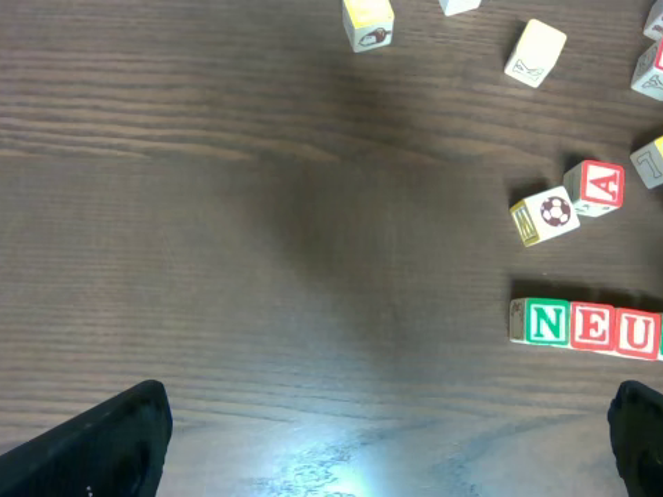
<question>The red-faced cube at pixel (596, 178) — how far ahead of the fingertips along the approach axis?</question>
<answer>Around 226 mm</answer>
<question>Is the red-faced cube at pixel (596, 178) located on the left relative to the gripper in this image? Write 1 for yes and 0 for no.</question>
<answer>0</answer>
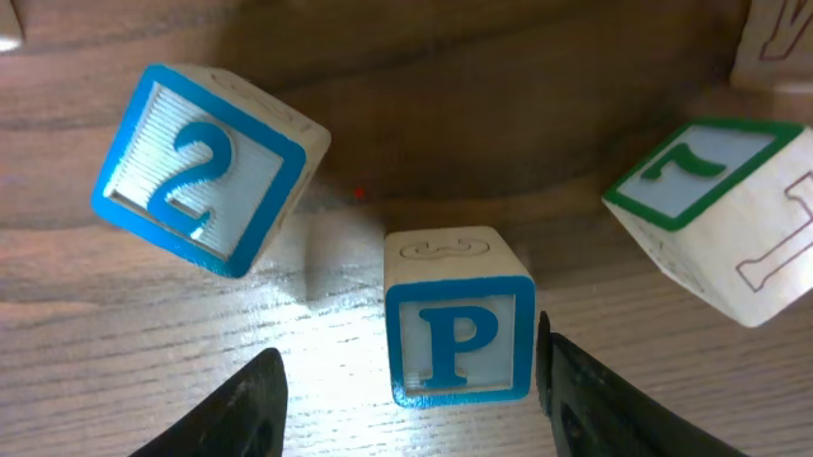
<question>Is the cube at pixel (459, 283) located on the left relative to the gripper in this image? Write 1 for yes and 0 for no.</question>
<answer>0</answer>
